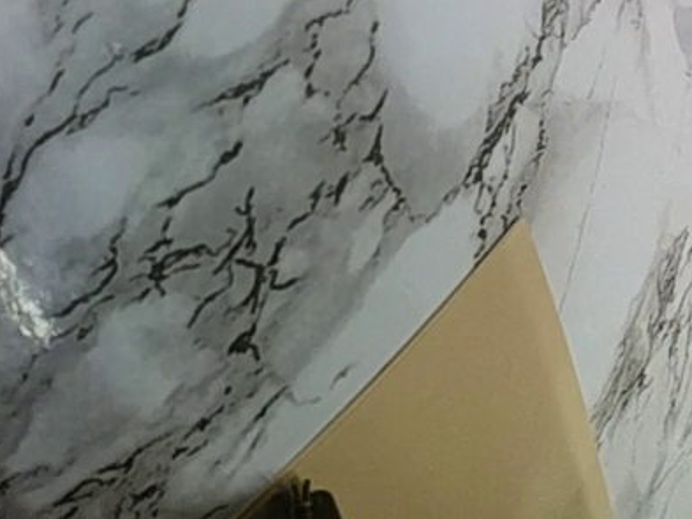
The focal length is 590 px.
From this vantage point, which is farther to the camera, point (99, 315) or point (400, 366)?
point (400, 366)

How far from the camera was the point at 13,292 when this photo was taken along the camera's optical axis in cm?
7.0

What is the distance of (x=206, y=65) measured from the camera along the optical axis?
0.09 m

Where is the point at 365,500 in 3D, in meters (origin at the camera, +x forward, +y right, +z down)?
(0.112, 0.004, 0.048)

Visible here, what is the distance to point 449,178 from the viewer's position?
0.394 ft

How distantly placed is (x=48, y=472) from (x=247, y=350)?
0.04 m

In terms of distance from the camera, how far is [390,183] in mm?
110

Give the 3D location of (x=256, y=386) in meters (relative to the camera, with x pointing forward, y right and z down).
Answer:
(0.095, -0.014, 0.021)

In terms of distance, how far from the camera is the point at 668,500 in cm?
24.2

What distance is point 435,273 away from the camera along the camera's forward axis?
0.393ft

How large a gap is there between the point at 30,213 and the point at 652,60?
0.669 ft

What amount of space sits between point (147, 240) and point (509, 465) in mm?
109

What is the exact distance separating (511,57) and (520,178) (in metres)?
0.03

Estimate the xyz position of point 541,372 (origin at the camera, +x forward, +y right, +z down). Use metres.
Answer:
(0.148, 0.051, 0.030)

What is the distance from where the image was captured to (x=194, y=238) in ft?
0.28

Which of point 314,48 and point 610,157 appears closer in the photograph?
point 314,48

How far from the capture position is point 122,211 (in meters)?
0.08

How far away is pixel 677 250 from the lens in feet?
0.69

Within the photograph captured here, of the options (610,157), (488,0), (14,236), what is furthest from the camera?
(610,157)

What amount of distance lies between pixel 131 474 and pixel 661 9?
0.760ft

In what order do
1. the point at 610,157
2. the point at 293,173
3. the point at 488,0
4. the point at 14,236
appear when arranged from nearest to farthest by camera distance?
the point at 14,236
the point at 293,173
the point at 488,0
the point at 610,157

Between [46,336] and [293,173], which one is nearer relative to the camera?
[46,336]

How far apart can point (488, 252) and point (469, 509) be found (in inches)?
2.46
